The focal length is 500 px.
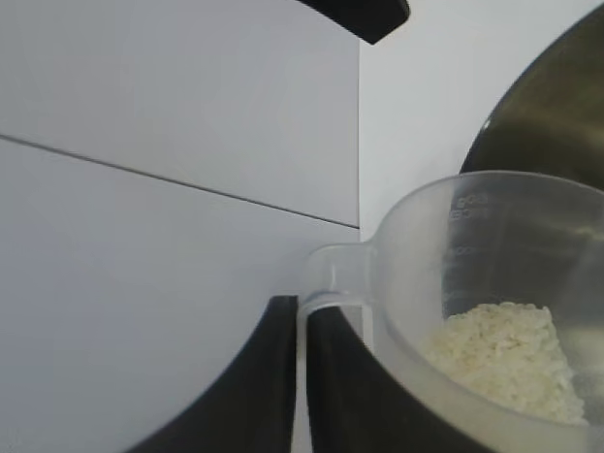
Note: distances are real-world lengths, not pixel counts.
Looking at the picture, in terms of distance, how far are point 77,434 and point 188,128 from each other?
25.6 centimetres

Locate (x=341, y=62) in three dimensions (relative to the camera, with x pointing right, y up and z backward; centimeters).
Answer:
(4.9, 20.3, -61.6)

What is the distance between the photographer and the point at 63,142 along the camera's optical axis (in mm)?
382

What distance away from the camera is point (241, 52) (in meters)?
0.526

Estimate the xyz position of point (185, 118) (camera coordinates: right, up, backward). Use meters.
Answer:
(-0.105, 0.098, -0.454)

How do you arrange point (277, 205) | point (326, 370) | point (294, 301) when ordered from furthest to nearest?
point (277, 205) > point (294, 301) > point (326, 370)

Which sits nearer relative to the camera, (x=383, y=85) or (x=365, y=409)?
(x=365, y=409)

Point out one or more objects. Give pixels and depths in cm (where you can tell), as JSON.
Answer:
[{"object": "rice", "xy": [504, 356]}, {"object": "bowl", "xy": [564, 110], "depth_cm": 23.5}]

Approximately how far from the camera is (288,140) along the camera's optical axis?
1.704 feet

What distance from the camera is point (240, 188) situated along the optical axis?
464 mm

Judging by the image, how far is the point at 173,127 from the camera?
44.1 cm

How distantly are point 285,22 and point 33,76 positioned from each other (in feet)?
0.974

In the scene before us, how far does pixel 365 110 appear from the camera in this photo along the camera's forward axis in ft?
1.883

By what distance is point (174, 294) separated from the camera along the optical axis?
1.331 ft

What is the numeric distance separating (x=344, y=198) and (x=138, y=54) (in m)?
0.245

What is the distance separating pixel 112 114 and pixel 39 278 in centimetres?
14.6

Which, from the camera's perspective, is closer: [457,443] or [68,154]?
[457,443]

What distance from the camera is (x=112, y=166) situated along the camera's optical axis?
388mm
